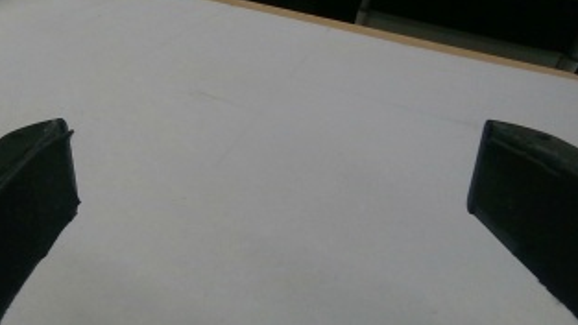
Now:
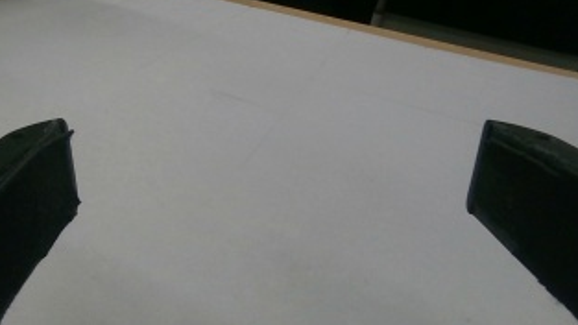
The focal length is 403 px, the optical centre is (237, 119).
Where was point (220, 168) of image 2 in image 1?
[198, 167]
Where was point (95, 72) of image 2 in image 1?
[73, 73]
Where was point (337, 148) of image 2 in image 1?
[315, 145]
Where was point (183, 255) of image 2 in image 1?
[159, 255]
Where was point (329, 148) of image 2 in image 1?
[308, 146]
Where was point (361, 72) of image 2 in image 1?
[341, 70]
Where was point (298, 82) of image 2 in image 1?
[278, 80]
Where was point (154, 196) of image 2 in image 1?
[131, 196]
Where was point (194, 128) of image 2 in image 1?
[173, 127]
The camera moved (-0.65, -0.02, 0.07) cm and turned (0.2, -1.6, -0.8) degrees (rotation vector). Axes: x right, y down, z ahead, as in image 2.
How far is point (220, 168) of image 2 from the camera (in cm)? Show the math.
Match in image 1: (198, 167)
Lens distortion: small
With the camera's turn undone = (198, 167) rotated by (-0.2, 1.6, 0.8) degrees = (209, 168)
Parallax in x = 209 − 220 = -11 px
Pixels from centre = 209 − 237 = -28 px
Depth = (focal length × move right − pixels from centre × move ahead) ÷ parallax = (403 × (-0.65) − (-28) × 0.07) ÷ (-11) = (-261.95 − (-1.96)) ÷ (-11) = -259.99 ÷ (-11) = 23.6 cm
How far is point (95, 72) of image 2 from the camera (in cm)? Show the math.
Match in image 1: (73, 73)
Lens distortion: small
With the camera's turn undone = (73, 73) rotated by (-0.2, 1.6, 0.8) degrees = (87, 73)
Parallax in x = 87 − 95 = -8 px, too small to triangulate
Depth ≈ 32.0 cm
